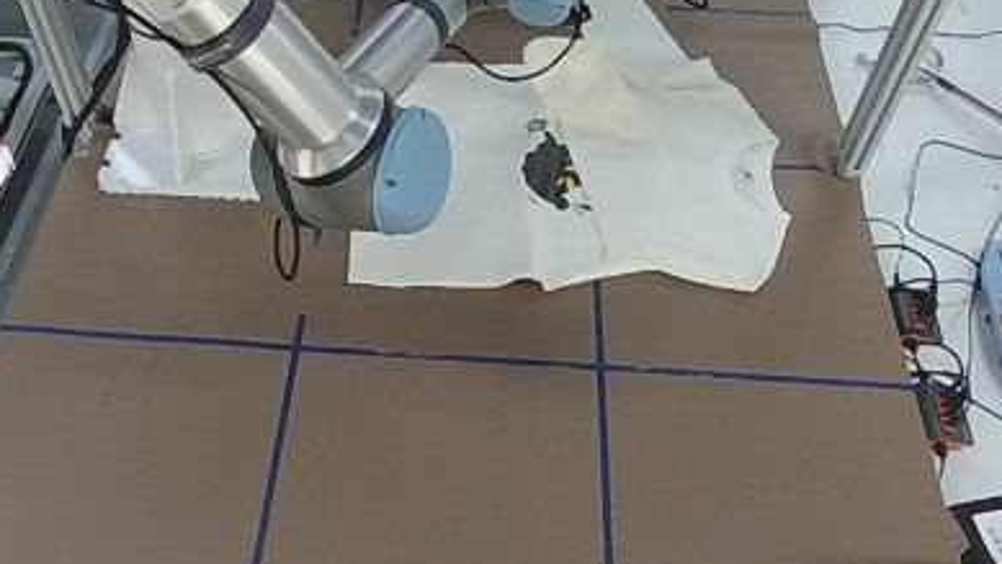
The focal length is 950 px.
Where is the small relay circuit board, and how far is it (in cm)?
(915, 310), 137.3 cm
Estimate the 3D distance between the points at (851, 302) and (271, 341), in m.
0.789
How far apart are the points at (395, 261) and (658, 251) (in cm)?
36.7
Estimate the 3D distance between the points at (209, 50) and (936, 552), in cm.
94.4
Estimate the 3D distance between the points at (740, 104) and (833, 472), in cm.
67.1
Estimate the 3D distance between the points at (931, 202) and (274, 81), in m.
1.242
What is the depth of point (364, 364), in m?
1.235
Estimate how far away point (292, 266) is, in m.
1.353
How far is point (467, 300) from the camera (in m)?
1.301
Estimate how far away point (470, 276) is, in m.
1.314
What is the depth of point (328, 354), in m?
1.248
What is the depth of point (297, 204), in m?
0.925
